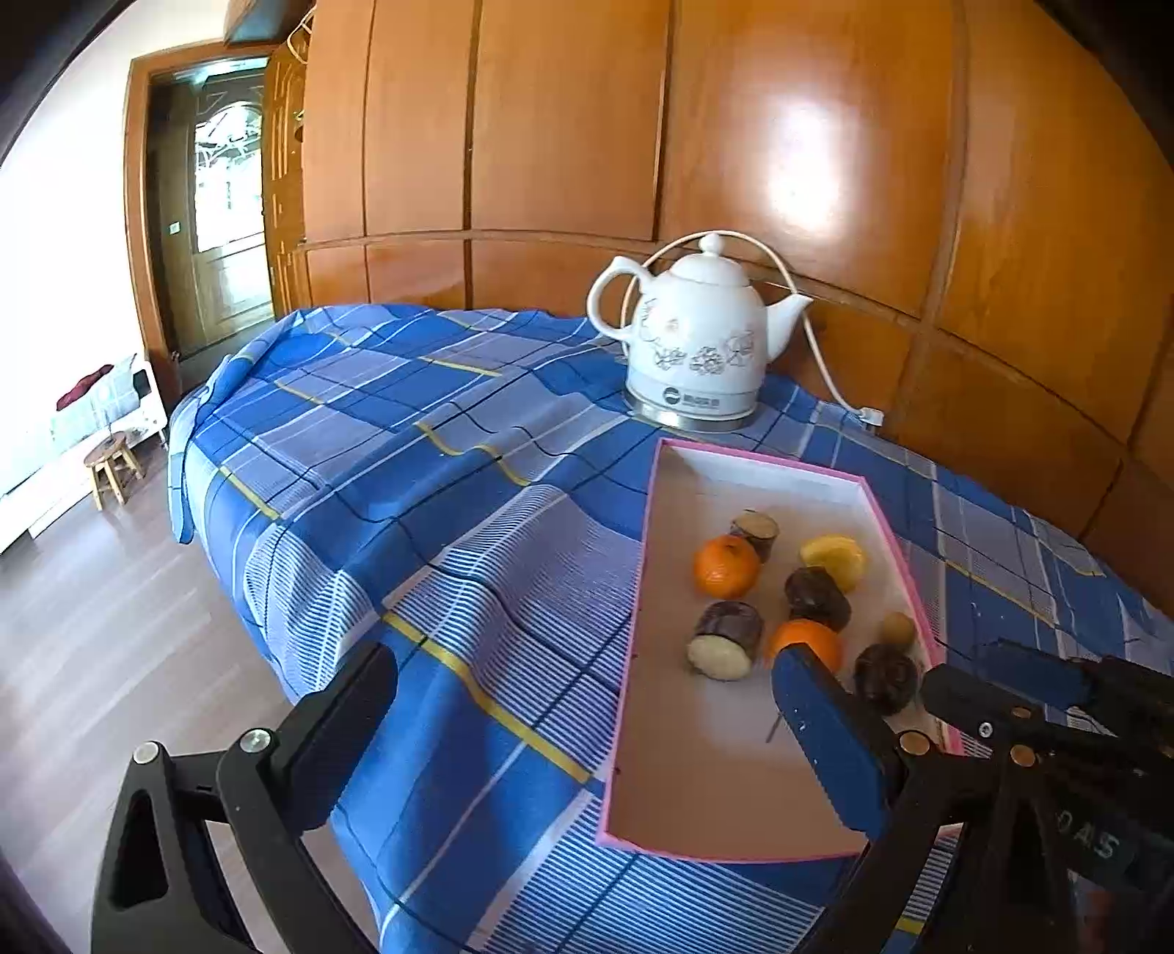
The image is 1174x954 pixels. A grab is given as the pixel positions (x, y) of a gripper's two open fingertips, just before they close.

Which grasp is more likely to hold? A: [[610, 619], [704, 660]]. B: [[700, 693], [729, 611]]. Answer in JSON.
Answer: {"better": "B", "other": "finger_hits_object"}

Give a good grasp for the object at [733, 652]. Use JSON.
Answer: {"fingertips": [[672, 634], [768, 667]]}

